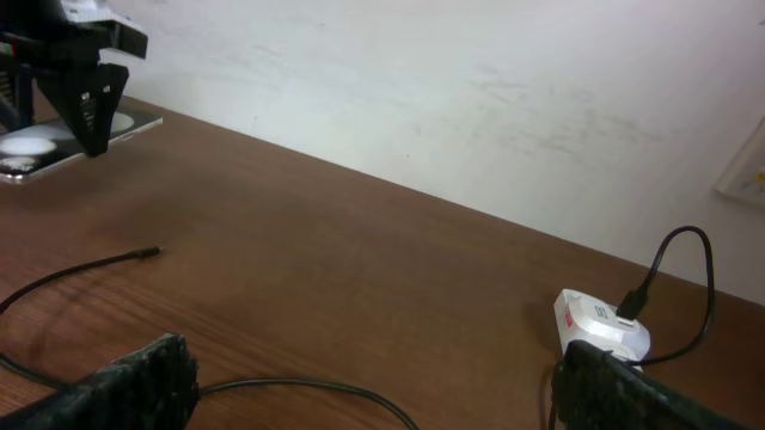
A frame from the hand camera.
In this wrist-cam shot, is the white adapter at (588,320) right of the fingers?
yes
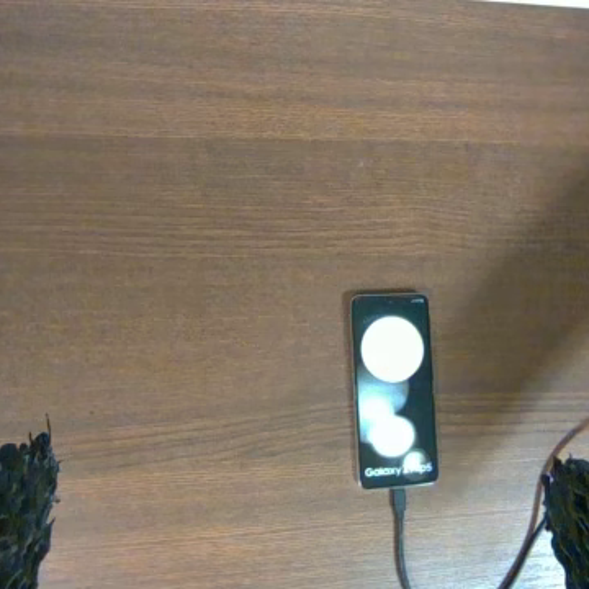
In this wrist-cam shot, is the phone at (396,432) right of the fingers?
yes
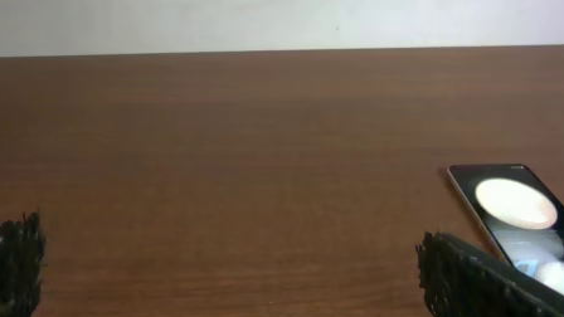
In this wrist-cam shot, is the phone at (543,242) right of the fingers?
yes
